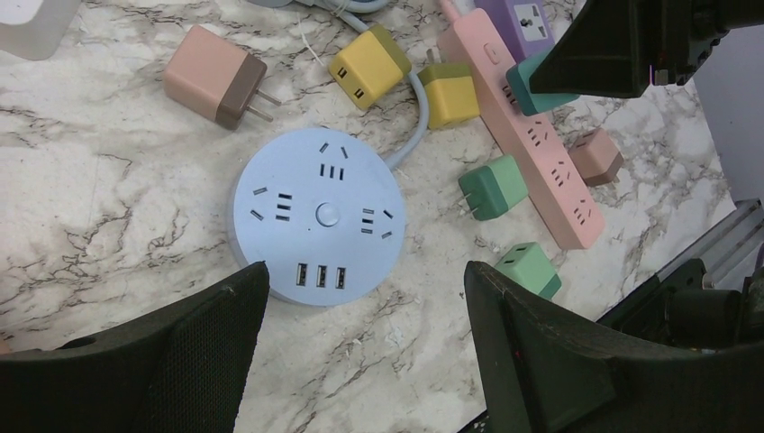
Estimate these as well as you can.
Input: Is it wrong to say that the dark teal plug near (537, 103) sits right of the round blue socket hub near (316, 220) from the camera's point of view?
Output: No.
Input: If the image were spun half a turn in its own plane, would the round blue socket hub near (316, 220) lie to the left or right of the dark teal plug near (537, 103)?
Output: Right.
